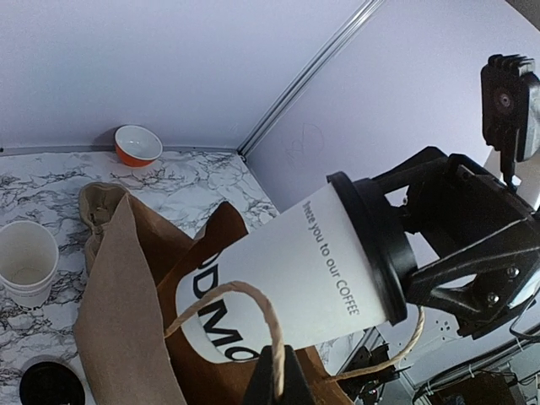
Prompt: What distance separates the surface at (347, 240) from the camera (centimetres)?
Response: 11.3cm

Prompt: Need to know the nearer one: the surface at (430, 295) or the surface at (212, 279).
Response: The surface at (430, 295)

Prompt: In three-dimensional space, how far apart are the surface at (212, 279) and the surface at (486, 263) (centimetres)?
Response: 13.7cm

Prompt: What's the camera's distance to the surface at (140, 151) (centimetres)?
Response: 61.6cm

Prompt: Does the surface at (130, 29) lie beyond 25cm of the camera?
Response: Yes

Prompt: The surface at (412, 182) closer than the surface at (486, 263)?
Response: No

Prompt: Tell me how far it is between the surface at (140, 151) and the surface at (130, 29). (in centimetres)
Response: 28.8cm

